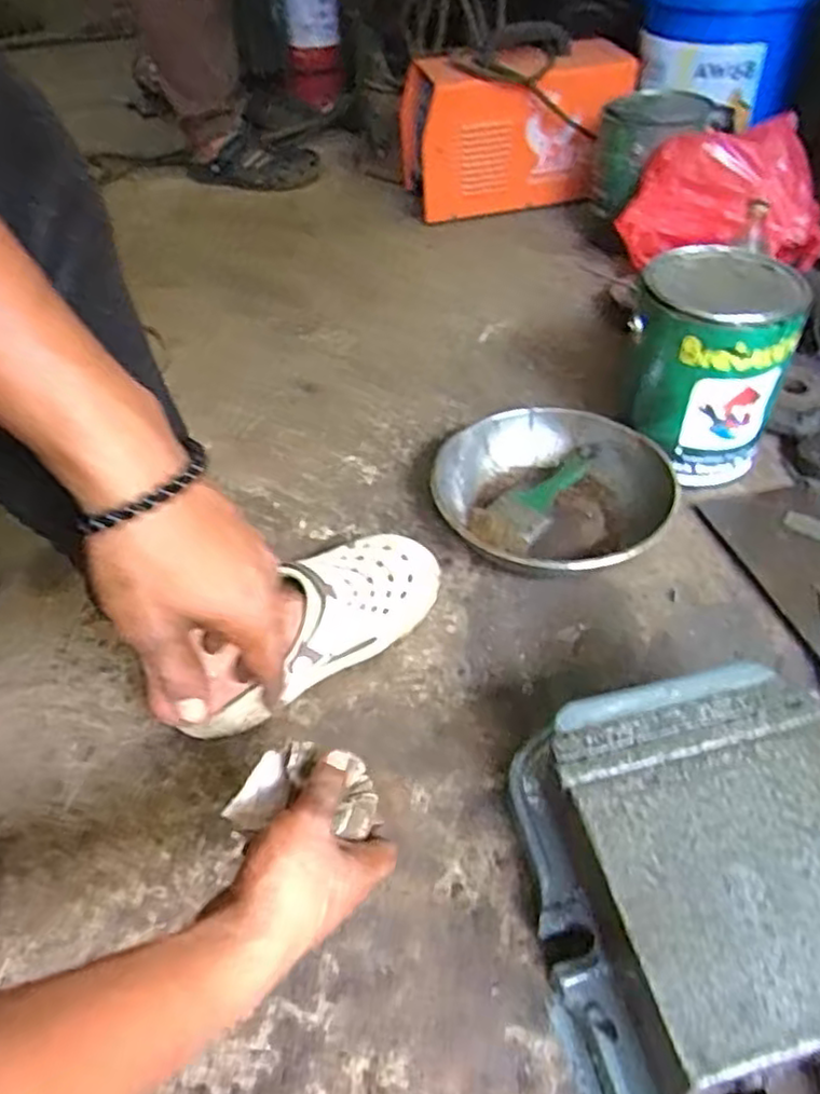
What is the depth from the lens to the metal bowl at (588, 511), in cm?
77.6
